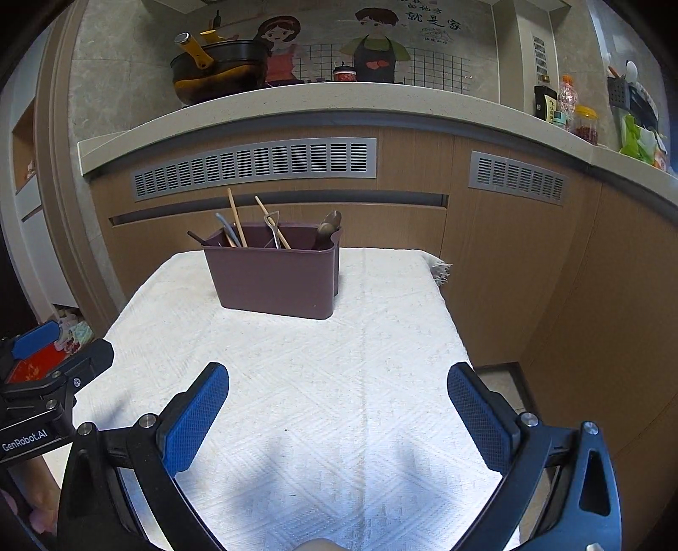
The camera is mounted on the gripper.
depth of point (203, 188)
I need it in cm. A rough figure will do. -> 49
the depth at point (165, 222)? I need it in cm. A rough figure will do. -> 53
Please give distance of point (554, 296) from point (262, 127). I need it in cm. A rough figure will do. -> 88
What's the camera depth reading for point (160, 237)? I need it in cm. A rough figure will do. -> 55
From this vantage point, how far off is point (262, 127)? I need it in cm. A rough figure will do. -> 42
Check whether the distance from the camera to point (554, 296) is below 100 centimeters. Answer yes or no. -> yes
